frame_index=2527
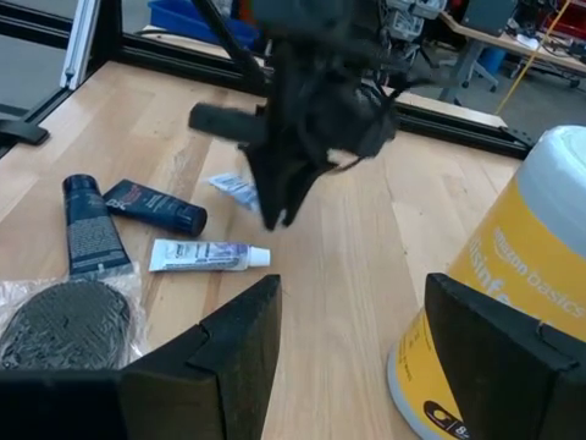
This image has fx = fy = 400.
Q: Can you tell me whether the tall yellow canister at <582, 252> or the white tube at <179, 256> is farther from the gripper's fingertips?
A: the white tube
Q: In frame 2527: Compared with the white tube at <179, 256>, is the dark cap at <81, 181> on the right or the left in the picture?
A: left
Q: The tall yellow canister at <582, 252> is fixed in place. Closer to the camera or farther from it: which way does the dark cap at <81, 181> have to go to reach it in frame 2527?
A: closer
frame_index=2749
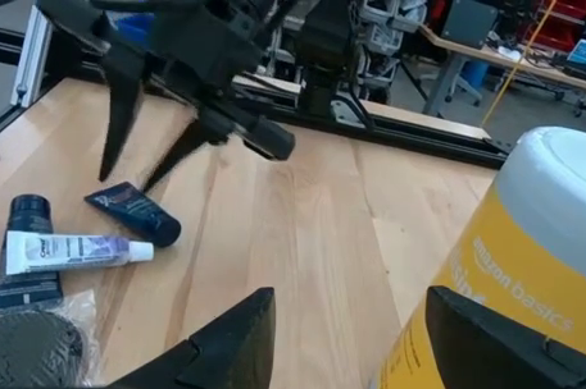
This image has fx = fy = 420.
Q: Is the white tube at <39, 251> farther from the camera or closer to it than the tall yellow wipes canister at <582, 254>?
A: farther
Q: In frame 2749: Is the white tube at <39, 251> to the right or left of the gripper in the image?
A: left
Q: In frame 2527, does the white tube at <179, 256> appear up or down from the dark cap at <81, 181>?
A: down
